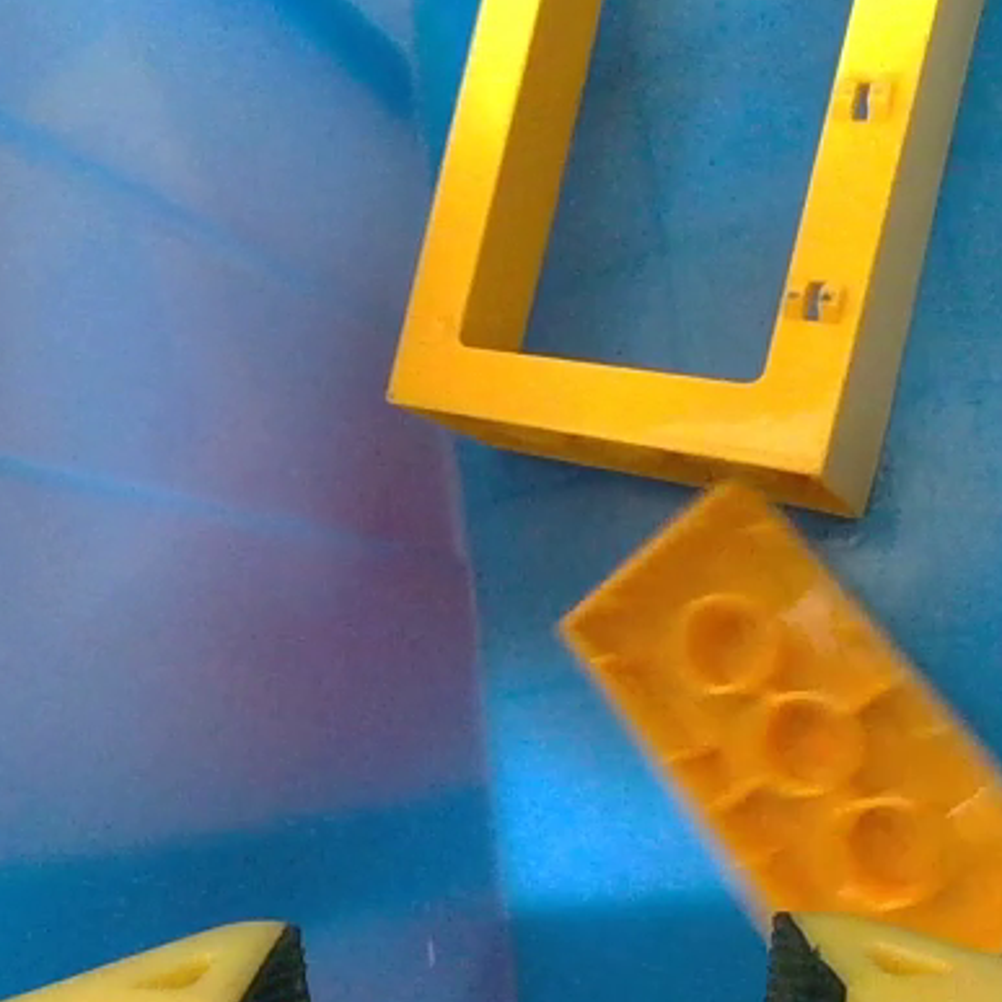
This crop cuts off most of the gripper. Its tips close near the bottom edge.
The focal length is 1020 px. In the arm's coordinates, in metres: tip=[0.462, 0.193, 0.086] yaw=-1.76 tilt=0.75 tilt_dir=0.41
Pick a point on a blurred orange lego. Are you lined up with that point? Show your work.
Blurred orange lego: pixel (816, 739)
Where the gripper would land if lowered straight down: (737, 879)
Gap right in the picture ≈ 0.017 m
Gap up in the picture ≈ 0.021 m
Picture right, in the arm's axes = (cos(yaw), sin(yaw)) = (cos(-1.76), sin(-1.76)) = (-0.188, -0.982)
Picture up, in the arm's axes = (-sin(yaw), cos(yaw)) = (0.982, -0.188)
Move = gap right × picture right + gap up × picture up = 0.017 × (-0.188, -0.982) + 0.021 × (0.982, -0.188) = (0.017, -0.021) m
Target = tip + move = (0.462, 0.193) + (0.017, -0.021) = (0.479, 0.172) m
Distance to move = √(0.017² + (-0.021)²) = 0.027 m
Lined up (within 0.02 m)? 0.027 ≥ 0.02, so no
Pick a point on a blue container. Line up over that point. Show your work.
Blue container: pixel (81, 532)
Where the gripper would land if lowered straight down: (737, 879)
Gap right in the picture ≈ -0.045 m
Gap up in the picture ≈ 0.043 m
Picture right, in the arm's axes = (cos(yaw), sin(yaw)) = (cos(-1.76), sin(-1.76)) = (-0.188, -0.982)
Picture up, in the arm's axes = (-sin(yaw), cos(yaw)) = (0.982, -0.188)
Move = gap right × picture right + gap up × picture up = -0.045 × (-0.188, -0.982) + 0.043 × (0.982, -0.188) = (0.051, 0.036) m
Target = tip + move = (0.462, 0.193) + (0.051, 0.036) = (0.513, 0.229) m
Distance to move = √(0.051² + 0.036²) = 0.062 m
Already lined up (within 0.02 m)? 0.062 ≥ 0.02, so no
